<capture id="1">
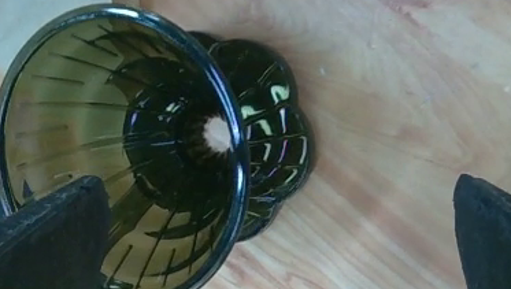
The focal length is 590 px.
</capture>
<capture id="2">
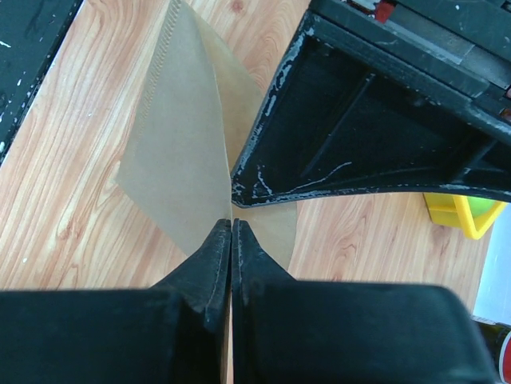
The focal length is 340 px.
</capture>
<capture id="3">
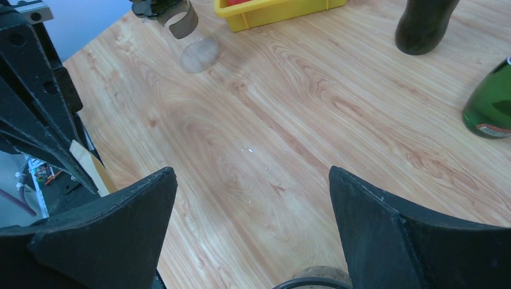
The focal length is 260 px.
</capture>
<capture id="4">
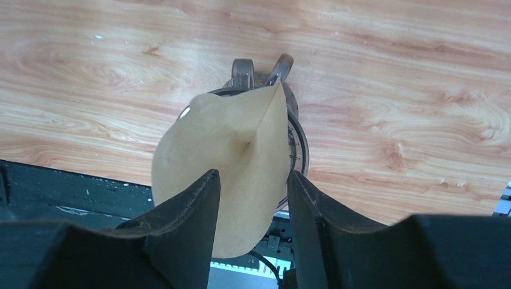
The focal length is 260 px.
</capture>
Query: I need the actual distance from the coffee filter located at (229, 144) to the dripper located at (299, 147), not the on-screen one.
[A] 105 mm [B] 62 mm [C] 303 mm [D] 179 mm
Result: [B] 62 mm
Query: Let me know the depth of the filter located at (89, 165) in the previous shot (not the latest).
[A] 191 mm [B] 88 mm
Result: [A] 191 mm
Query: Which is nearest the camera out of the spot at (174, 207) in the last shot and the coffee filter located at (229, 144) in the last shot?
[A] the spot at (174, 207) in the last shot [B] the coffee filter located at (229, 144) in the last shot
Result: [A] the spot at (174, 207) in the last shot
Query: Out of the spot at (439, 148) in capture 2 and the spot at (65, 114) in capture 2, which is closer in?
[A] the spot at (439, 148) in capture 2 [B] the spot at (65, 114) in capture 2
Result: [A] the spot at (439, 148) in capture 2
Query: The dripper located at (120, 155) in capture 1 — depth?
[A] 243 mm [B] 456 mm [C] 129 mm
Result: [A] 243 mm
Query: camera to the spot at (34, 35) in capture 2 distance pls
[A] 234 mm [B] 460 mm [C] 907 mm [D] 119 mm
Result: [A] 234 mm
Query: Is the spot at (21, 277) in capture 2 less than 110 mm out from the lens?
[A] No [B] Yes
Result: [A] No
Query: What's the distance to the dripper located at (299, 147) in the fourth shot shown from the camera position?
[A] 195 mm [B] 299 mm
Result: [A] 195 mm
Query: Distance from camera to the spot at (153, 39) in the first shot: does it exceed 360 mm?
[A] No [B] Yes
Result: [A] No
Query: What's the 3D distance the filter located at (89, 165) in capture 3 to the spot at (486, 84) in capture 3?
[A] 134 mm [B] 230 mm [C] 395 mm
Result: [C] 395 mm
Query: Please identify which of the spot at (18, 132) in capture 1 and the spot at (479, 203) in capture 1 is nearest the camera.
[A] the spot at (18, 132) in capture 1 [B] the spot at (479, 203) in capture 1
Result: [B] the spot at (479, 203) in capture 1
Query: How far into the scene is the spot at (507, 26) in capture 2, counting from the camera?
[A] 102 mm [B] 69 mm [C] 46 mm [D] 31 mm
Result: [A] 102 mm
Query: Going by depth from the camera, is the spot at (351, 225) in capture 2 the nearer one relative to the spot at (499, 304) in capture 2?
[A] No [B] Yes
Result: [B] Yes
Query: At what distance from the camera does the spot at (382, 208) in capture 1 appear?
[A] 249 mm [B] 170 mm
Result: [A] 249 mm
